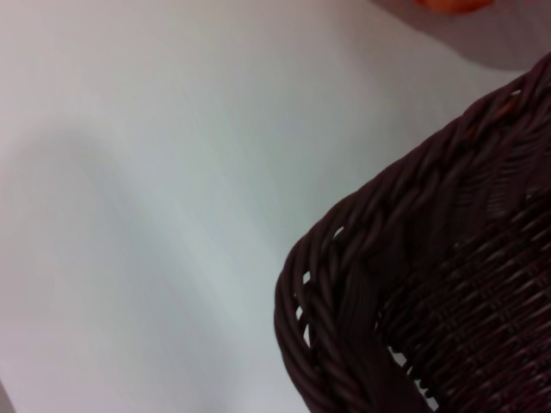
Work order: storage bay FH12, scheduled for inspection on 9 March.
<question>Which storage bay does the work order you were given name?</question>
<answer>The work order names storage bay FH12.</answer>
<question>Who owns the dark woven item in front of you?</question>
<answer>Can't tell from a photo.</answer>
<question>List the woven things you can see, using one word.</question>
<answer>Basket</answer>
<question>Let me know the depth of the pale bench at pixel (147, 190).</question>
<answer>about 0.270 meters</answer>
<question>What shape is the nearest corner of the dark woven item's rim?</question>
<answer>The corner of the rim is rounded.</answer>
